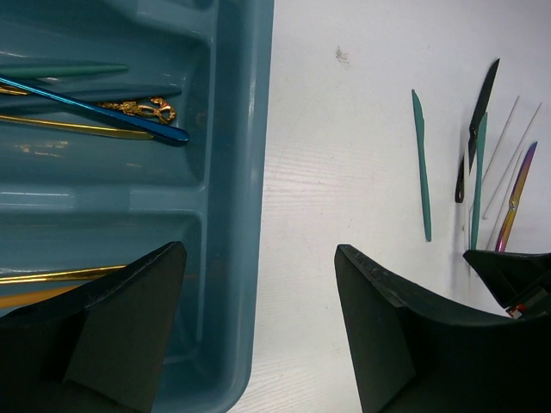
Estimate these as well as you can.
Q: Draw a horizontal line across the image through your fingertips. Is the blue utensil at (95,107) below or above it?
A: Above
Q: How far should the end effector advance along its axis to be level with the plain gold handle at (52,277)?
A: 2.9 cm
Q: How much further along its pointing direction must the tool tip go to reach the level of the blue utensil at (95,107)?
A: 11.7 cm
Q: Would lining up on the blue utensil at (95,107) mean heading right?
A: No
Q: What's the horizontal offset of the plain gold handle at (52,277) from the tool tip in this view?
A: 14.8 cm left
